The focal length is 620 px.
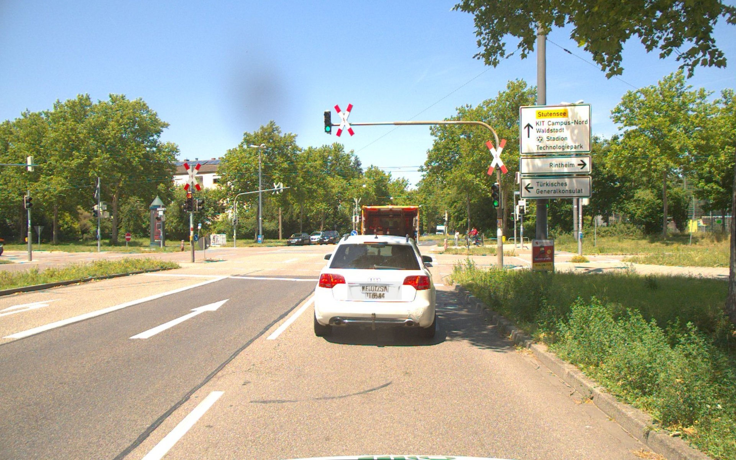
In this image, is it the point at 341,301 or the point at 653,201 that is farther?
the point at 653,201

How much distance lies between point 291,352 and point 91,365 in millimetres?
2280

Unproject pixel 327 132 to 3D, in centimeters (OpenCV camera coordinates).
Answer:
(-191, -367, 2534)

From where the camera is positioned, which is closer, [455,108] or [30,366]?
[30,366]

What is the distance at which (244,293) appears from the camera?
14851 millimetres

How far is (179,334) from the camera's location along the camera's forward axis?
29.7 feet

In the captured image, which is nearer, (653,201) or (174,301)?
(174,301)

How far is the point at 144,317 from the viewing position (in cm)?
1083

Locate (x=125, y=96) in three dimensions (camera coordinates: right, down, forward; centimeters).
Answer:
(-2835, -1411, 7062)

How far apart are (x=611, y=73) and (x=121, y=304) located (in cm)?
1022

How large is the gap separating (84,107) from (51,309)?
209 feet

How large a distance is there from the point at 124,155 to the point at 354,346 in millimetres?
63395

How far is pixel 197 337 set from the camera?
8803mm

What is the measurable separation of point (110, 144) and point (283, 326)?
61727 mm

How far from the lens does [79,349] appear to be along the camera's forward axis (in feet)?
26.2

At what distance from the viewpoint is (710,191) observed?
192 ft

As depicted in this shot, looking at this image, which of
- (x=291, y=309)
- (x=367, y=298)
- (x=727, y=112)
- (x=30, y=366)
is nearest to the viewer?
(x=30, y=366)

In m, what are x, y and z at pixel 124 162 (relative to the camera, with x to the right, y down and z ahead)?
(-26.52, -6.47, 65.75)

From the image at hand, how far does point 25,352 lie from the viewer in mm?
7687

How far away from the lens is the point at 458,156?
249 feet

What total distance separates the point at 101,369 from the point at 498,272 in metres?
13.7

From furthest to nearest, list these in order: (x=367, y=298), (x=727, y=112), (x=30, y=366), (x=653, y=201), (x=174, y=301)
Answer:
(x=653, y=201) → (x=727, y=112) → (x=174, y=301) → (x=367, y=298) → (x=30, y=366)

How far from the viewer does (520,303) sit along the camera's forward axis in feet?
30.9
